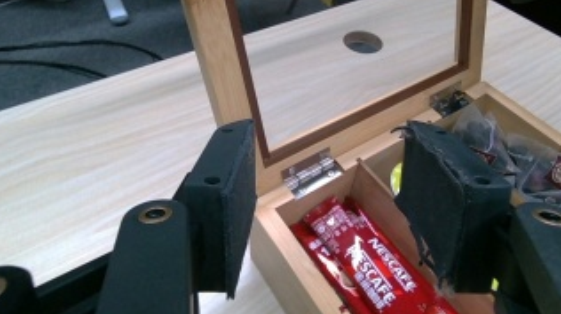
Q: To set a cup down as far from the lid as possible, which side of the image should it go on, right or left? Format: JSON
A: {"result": "left"}
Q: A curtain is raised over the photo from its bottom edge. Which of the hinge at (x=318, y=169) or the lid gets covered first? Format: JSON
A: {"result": "the hinge"}
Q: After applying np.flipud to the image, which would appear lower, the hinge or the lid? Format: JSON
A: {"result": "the lid"}
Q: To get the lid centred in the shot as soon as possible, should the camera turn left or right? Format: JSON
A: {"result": "right"}
